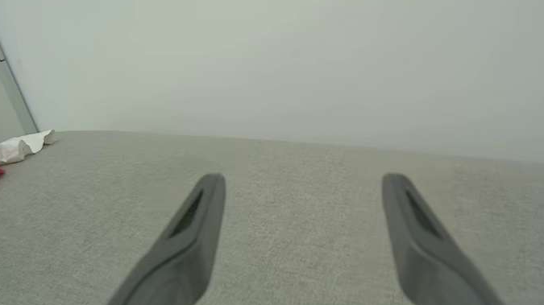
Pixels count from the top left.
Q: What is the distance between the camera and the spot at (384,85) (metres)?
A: 0.599 m
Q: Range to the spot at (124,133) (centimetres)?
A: 61.7 cm
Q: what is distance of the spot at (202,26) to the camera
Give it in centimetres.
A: 69.1 cm
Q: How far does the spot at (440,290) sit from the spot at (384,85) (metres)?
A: 0.563 m
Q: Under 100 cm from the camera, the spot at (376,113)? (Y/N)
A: Y
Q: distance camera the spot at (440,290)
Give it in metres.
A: 0.070 m
